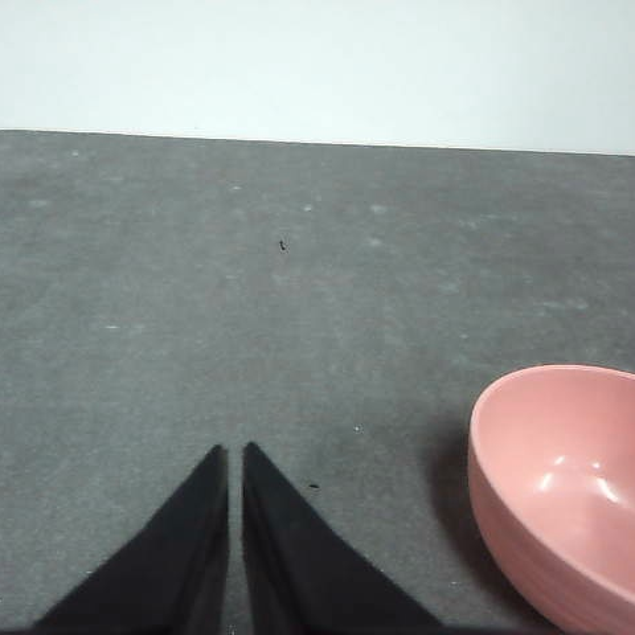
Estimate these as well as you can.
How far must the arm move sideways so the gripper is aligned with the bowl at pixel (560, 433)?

14.0 cm to the right, more or less.

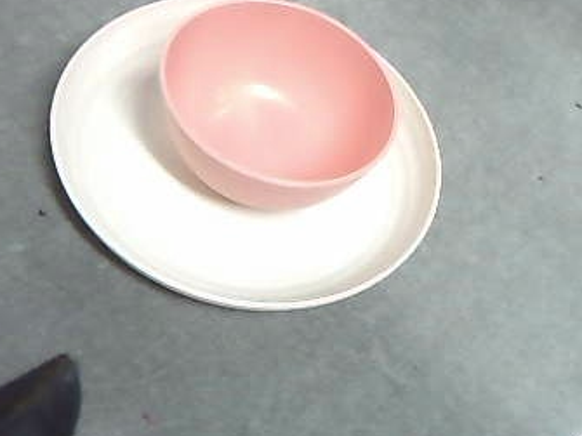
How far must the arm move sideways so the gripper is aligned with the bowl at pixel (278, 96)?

5.6 cm to the left, more or less.

